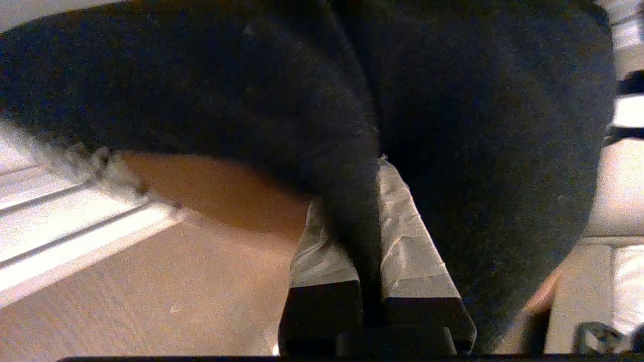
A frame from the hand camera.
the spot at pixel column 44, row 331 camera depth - 34.2 centimeters
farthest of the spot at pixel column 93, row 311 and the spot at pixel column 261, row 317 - the spot at pixel column 261, row 317
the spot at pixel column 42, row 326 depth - 34.2 centimeters
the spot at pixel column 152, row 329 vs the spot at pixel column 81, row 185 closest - the spot at pixel column 81, row 185
